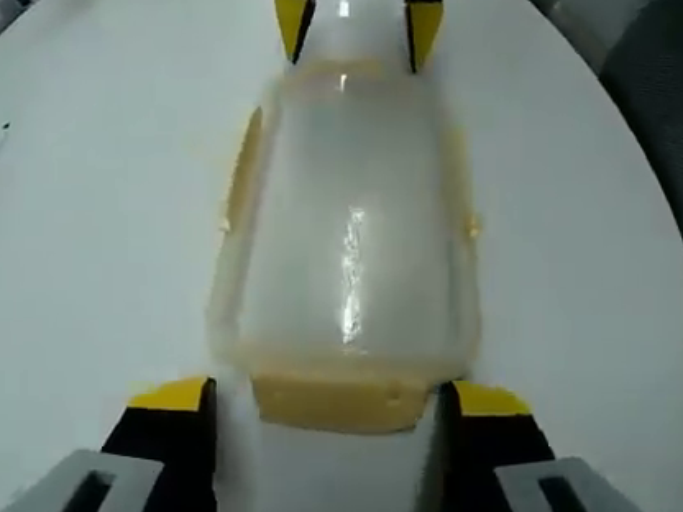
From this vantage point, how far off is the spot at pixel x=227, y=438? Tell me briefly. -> The depth of the spot at pixel x=227, y=438 is 122 mm.
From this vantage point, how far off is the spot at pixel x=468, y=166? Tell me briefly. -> The depth of the spot at pixel x=468, y=166 is 176 mm.
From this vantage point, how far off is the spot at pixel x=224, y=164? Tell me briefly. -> The depth of the spot at pixel x=224, y=164 is 180 mm.
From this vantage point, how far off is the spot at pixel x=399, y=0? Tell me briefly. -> The depth of the spot at pixel x=399, y=0 is 269 mm.
